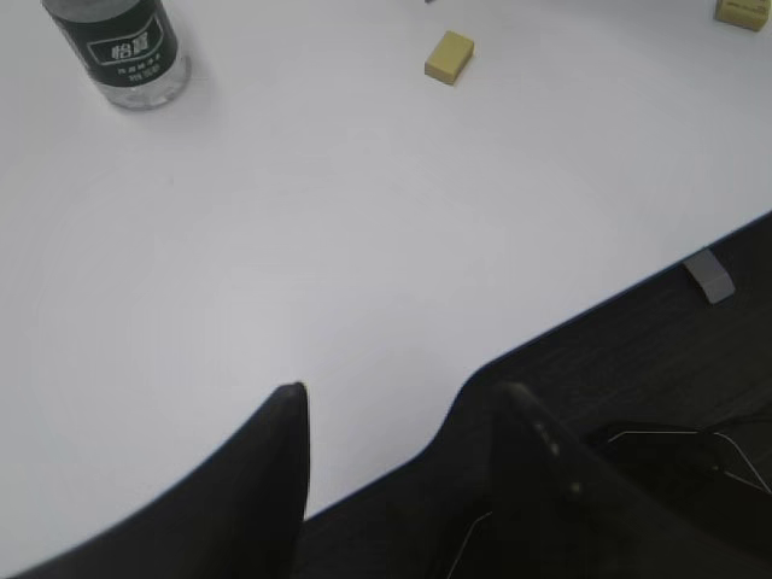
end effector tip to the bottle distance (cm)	29.3
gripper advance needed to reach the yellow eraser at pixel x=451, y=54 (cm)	31.0
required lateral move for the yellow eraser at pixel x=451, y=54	right
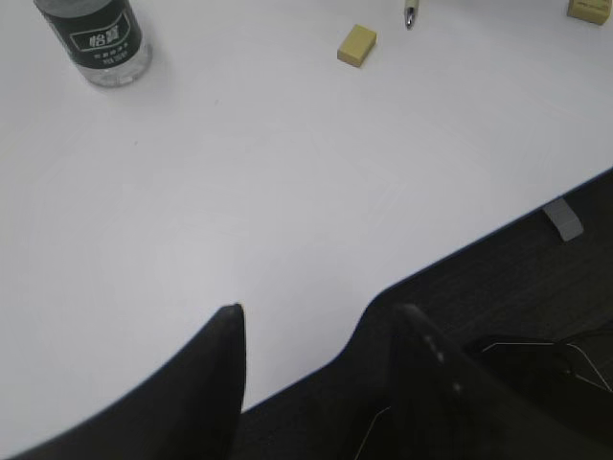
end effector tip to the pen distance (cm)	36.1
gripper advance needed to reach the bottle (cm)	24.4
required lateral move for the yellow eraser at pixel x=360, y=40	right
